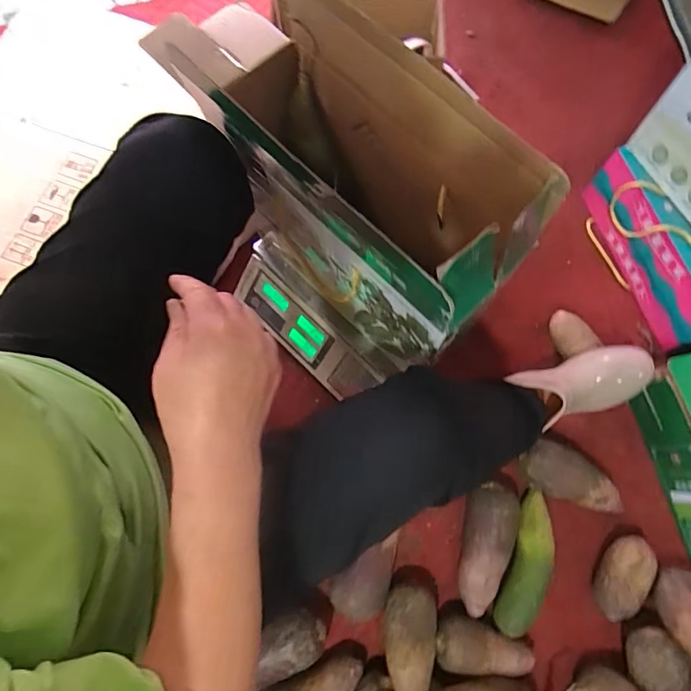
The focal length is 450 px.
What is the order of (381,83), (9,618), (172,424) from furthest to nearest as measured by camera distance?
(381,83)
(172,424)
(9,618)

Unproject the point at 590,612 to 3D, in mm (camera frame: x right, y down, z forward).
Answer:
(371, 402, 664)

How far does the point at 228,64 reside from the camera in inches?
19.54

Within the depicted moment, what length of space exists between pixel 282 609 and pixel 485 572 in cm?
28.8

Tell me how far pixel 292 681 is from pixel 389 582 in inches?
6.93

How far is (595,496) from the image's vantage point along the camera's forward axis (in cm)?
64.8

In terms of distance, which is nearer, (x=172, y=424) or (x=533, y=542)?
(x=172, y=424)

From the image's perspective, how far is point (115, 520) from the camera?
1.099 ft

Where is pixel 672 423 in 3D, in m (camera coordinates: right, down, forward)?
(0.484, 0.114, 0.637)

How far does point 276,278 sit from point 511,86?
30.14 inches

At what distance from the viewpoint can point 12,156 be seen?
947 mm

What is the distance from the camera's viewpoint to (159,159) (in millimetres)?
438

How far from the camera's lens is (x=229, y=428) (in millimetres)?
270

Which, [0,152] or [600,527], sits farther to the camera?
[0,152]

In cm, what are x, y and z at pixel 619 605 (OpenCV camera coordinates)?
(38.7, 36.6, 61.9)

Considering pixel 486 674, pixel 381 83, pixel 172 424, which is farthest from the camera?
pixel 486 674

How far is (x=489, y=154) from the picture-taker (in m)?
0.398

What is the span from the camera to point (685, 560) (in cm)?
66.2

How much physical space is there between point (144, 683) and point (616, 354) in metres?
0.667

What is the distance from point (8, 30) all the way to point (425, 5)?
976 mm

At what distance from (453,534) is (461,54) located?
1.014m

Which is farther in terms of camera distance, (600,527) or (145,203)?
(600,527)

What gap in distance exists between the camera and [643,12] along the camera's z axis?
97.3 cm
